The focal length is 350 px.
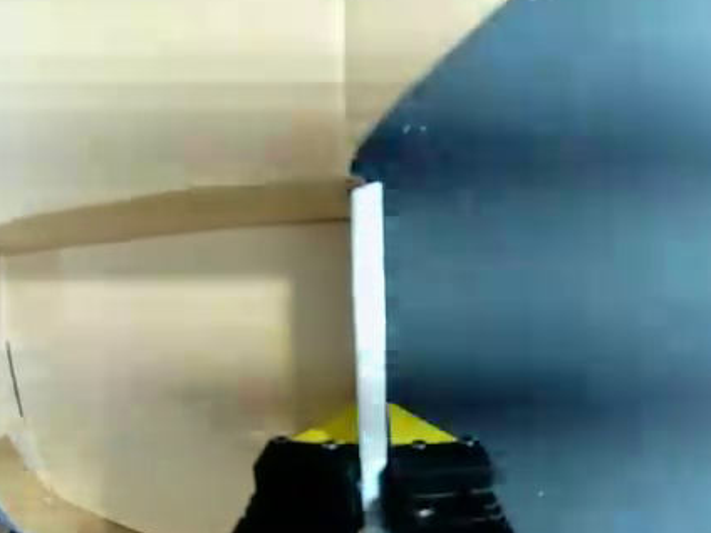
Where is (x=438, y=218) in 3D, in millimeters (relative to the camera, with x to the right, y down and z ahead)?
(25, -15, 104)

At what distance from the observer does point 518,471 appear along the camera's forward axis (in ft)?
0.351

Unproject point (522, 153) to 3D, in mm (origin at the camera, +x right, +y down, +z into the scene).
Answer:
(55, -38, 103)

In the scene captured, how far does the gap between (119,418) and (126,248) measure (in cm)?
6.9

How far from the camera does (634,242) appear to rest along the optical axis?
0.330 feet

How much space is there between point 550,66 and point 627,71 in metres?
0.047

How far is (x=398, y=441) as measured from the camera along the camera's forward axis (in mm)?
73

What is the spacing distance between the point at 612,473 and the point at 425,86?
18.1 cm

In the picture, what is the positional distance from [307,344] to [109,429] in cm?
10.0

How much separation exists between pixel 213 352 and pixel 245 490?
0.055m

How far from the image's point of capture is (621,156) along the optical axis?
10.1cm

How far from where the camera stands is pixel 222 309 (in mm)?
107

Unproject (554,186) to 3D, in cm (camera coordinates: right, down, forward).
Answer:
(6.6, -2.7, 10.2)

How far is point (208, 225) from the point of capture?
109 mm

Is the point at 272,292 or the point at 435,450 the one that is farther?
the point at 272,292

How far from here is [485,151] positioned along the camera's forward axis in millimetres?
104

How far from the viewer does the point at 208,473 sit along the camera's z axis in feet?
0.354

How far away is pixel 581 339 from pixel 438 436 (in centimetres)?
6.5

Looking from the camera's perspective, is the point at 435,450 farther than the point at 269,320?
No

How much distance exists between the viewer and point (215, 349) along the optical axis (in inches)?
4.24
